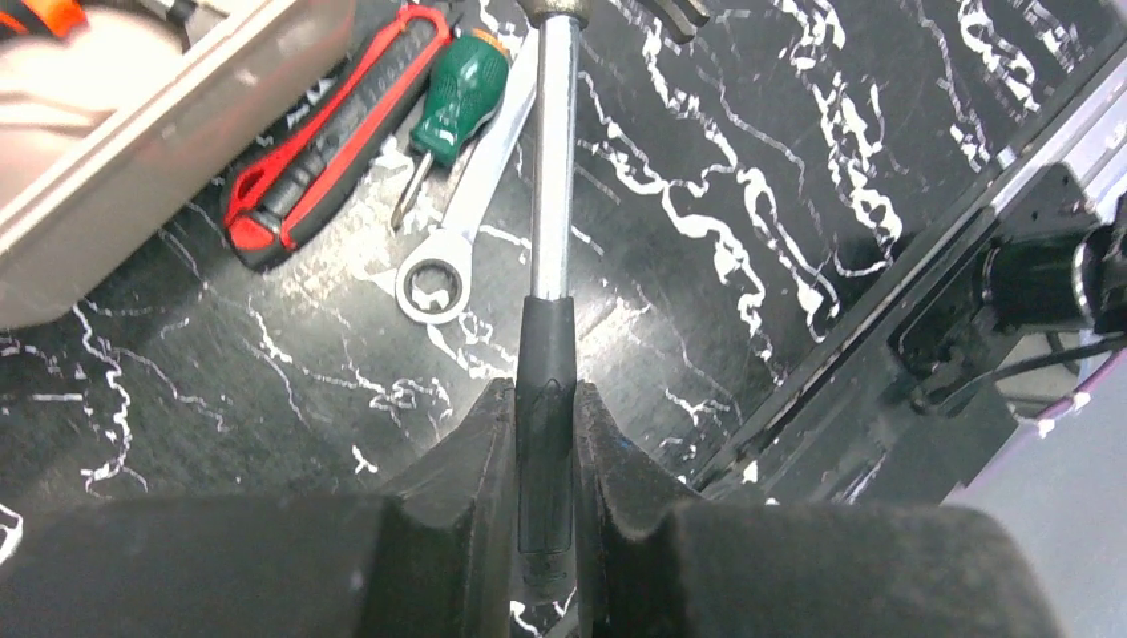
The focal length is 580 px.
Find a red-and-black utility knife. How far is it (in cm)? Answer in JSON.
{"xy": [287, 192], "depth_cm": 25.0}
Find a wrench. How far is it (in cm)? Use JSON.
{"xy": [444, 253], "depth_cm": 27.5}
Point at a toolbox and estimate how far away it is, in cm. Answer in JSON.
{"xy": [259, 65], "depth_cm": 19.4}
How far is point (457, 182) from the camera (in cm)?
28.7
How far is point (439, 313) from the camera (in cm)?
28.3
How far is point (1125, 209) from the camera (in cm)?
30.4
